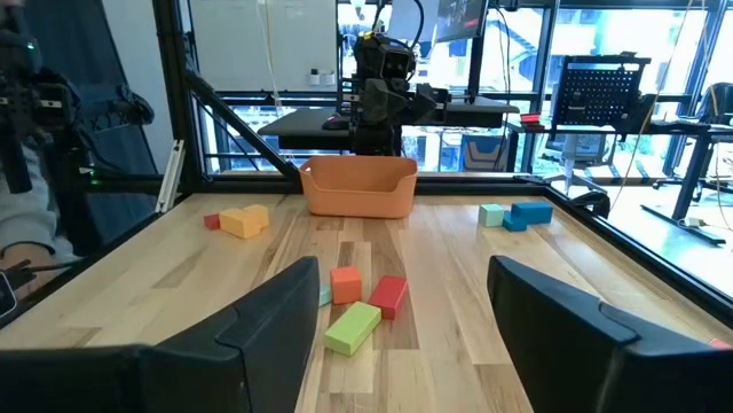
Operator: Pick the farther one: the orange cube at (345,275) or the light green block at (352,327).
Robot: The more distant is the orange cube.
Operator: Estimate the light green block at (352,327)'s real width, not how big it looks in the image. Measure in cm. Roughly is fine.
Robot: Looks like 3 cm.
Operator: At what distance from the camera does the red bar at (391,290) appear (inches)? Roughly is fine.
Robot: Roughly 16 in from the viewpoint.
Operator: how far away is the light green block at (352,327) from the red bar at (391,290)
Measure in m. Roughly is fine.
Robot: I get 0.07 m.
